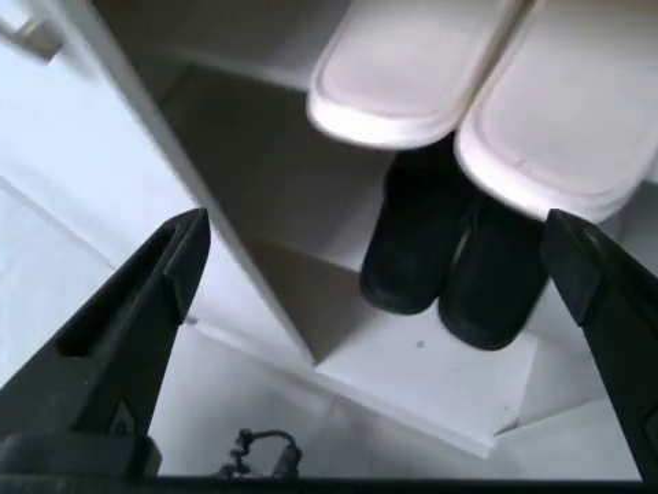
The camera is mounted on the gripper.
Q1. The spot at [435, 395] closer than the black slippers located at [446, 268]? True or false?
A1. false

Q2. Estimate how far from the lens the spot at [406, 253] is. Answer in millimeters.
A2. 439

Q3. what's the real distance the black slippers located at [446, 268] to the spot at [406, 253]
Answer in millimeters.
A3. 41

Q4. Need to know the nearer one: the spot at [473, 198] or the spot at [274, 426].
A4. spot at [473, 198]

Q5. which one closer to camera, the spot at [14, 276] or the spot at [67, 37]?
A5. spot at [67, 37]

